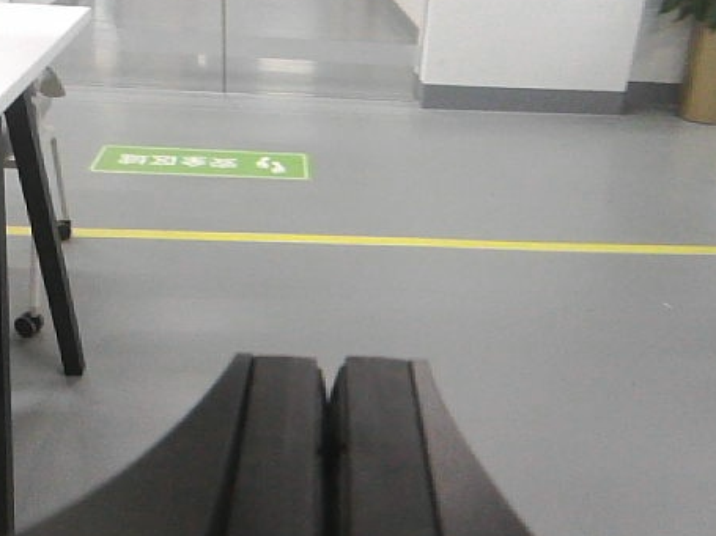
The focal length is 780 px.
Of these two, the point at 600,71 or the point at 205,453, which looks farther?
the point at 600,71

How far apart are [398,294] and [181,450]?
194.8 centimetres

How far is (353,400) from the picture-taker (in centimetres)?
10.6

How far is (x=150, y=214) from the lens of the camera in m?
2.380

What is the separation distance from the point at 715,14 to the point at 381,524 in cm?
400.9

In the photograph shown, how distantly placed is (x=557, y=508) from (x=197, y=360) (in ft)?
2.586

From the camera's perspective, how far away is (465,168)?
9.750ft

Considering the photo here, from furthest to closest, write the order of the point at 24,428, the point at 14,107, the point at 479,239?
1. the point at 479,239
2. the point at 24,428
3. the point at 14,107

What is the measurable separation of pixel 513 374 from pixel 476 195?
1.105 m

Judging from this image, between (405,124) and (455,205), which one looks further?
(405,124)

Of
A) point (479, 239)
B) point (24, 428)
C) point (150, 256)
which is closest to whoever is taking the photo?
point (24, 428)

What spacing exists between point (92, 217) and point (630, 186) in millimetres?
1927

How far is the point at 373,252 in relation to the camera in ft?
7.398

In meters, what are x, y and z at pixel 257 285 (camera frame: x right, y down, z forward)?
(-0.262, 0.044, 2.018)

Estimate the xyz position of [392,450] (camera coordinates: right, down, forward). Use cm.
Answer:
(0.4, 2.3, 9.8)

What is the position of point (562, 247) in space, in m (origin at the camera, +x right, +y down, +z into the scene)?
(0.621, -0.065, 2.396)

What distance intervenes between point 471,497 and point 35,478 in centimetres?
141.3

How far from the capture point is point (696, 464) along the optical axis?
1535mm

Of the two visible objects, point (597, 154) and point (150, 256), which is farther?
point (597, 154)

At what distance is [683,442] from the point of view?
1593mm

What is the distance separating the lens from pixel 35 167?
1257mm

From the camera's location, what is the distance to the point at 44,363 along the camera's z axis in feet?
5.360

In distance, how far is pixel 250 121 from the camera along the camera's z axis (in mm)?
3330
